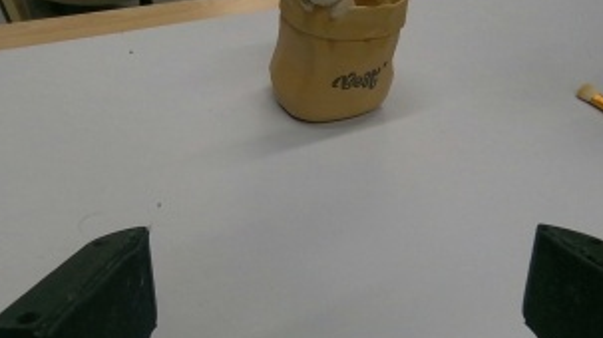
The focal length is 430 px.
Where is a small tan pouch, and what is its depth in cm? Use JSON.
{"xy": [339, 50], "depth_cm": 25.6}
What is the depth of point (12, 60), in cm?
32.7
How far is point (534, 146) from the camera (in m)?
0.295
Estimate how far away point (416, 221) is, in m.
0.241
